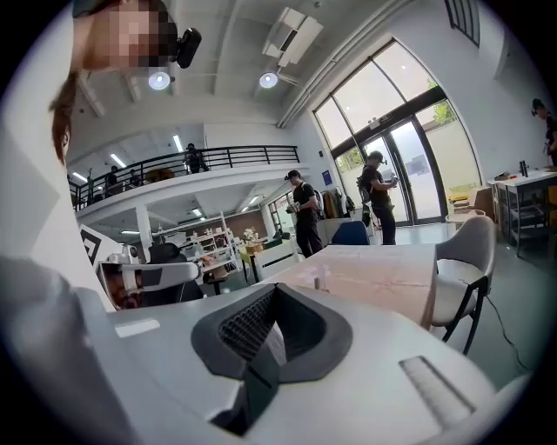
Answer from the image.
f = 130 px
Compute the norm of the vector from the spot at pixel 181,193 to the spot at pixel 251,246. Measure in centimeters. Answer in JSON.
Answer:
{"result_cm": 266.6}
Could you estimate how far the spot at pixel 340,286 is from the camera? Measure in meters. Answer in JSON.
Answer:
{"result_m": 0.449}
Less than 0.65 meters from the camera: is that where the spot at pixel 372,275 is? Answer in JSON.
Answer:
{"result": true}
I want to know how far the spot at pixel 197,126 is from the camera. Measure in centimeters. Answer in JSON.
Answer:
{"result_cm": 376.7}
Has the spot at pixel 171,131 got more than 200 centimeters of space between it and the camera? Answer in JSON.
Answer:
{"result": true}
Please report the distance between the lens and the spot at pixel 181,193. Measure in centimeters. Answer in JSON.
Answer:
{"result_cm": 288.0}
